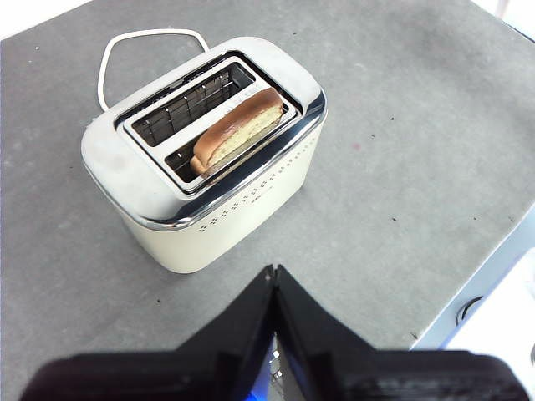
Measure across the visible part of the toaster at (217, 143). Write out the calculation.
Real size ≈ 24.8 cm
Edges: (120, 214), (311, 76)
Size in pixels = √((311 - 120)² + (214 - 76)²) = 236 px
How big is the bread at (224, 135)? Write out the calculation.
Real size ≈ 10.2 cm
Edges: (193, 157), (280, 99)
Size in pixels = √((280 - 193)² + (157 - 99)²) = 105 px
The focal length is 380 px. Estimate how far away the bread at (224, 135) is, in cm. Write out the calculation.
Depth = focal length · real size / size in pixels = 380 · 10.2 / 105 = 36.9 cm
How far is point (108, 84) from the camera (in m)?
0.621
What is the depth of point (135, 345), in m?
0.458
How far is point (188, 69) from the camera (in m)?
0.412
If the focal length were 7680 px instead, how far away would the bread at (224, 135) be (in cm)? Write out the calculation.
Depth = focal length · real size / size in pixels = 7680 · 10.2 / 105 = 746.1 cm
